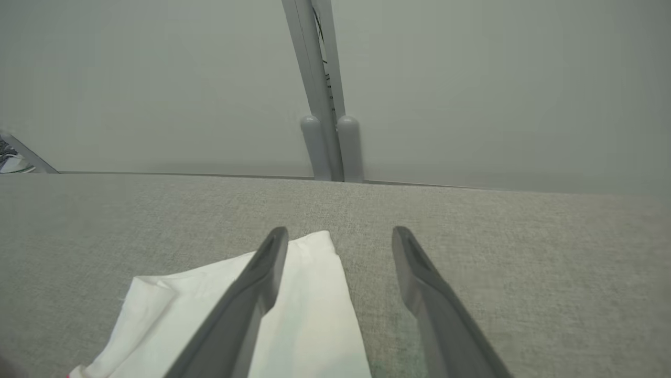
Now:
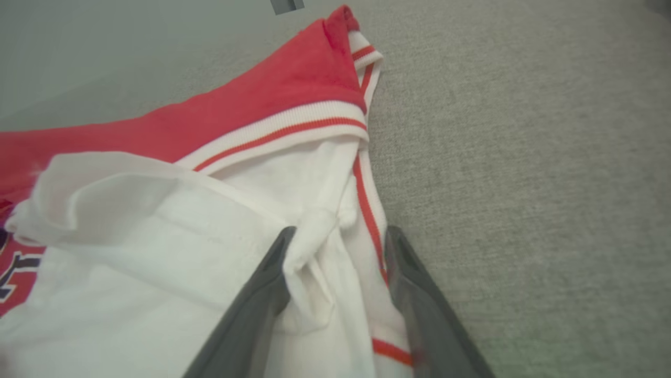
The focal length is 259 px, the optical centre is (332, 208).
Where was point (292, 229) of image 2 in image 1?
moved
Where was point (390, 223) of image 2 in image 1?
moved
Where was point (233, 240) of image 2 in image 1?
out of view
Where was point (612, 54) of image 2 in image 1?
out of view
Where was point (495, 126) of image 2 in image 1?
out of view
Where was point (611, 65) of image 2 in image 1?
out of view
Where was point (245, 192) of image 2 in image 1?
out of view
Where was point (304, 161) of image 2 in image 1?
out of view
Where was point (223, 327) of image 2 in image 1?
on the gripper
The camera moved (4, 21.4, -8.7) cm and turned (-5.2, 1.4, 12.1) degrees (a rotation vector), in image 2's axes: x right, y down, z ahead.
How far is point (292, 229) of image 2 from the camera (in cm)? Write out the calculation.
In image 1: it moved, so can't triangulate
Depth ≈ 9.8 cm
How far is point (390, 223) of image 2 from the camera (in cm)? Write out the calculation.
In image 1: it moved, so can't triangulate
Depth ≈ 9.6 cm
